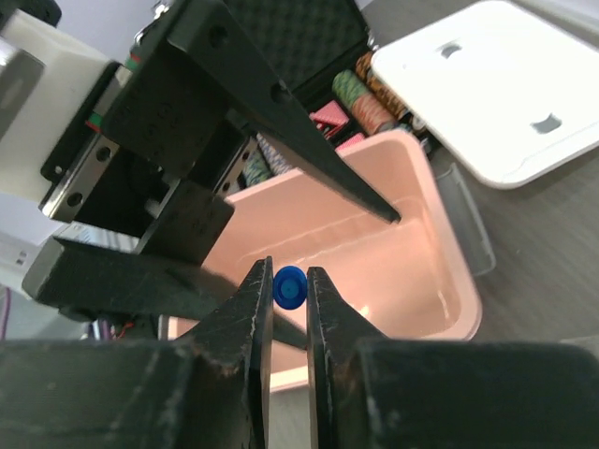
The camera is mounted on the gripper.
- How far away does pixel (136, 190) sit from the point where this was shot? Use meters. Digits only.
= 0.177
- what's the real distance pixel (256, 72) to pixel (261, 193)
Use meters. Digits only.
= 0.295
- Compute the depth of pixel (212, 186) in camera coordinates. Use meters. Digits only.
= 0.208
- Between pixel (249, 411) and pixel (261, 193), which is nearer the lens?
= pixel (249, 411)
